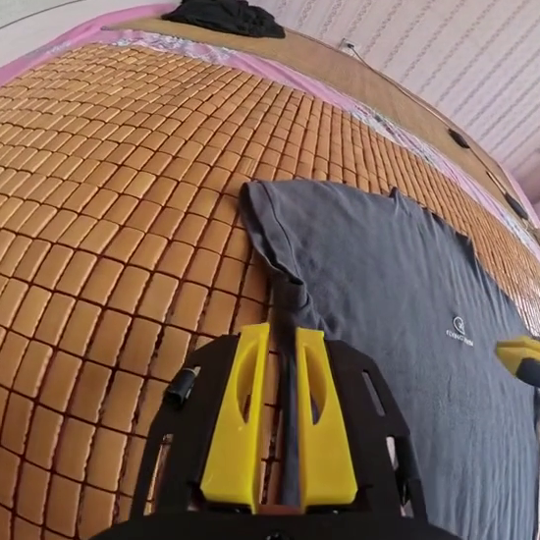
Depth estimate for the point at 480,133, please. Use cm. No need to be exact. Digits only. 137
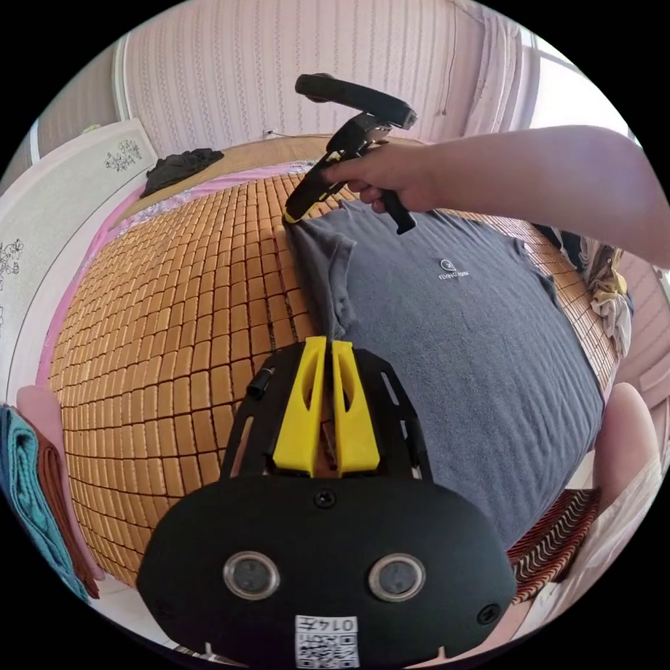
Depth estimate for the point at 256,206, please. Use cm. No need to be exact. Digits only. 37
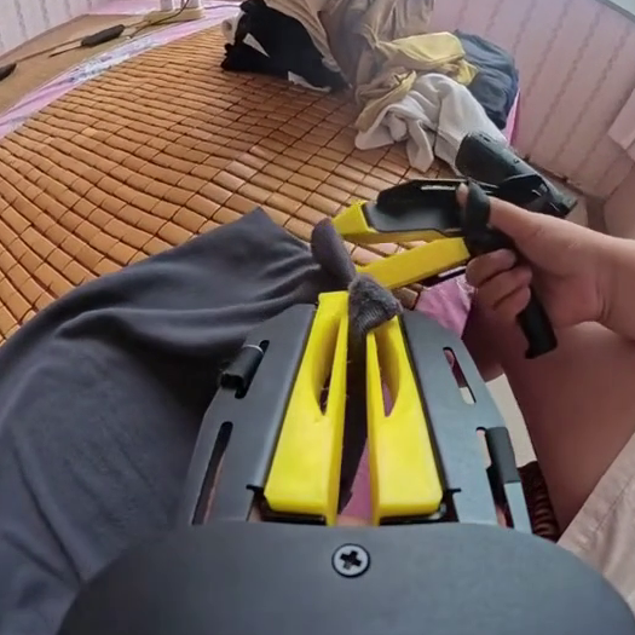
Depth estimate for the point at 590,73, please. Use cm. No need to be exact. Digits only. 87
